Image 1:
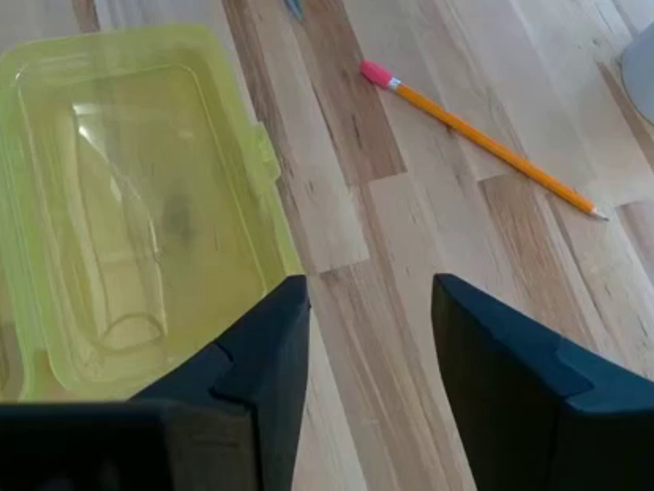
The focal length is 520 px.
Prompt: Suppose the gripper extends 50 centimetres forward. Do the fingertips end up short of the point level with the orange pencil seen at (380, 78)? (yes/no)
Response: No

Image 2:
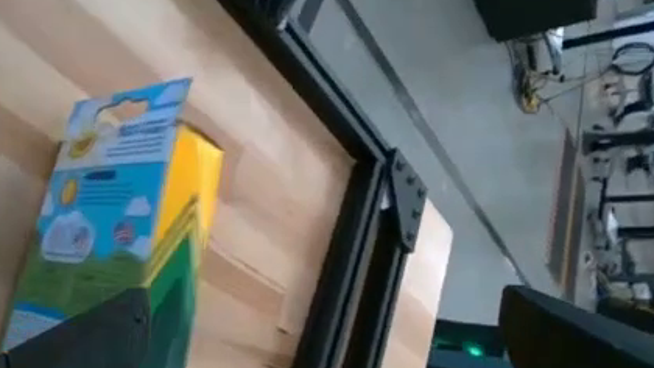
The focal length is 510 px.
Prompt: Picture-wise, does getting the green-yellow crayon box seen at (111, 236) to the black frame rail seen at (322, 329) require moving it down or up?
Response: down

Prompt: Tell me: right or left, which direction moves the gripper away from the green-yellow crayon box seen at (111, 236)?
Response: right

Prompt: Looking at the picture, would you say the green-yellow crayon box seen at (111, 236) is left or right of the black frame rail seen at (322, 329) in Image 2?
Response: left

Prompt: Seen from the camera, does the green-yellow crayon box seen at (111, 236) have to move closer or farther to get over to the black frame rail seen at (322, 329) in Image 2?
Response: farther

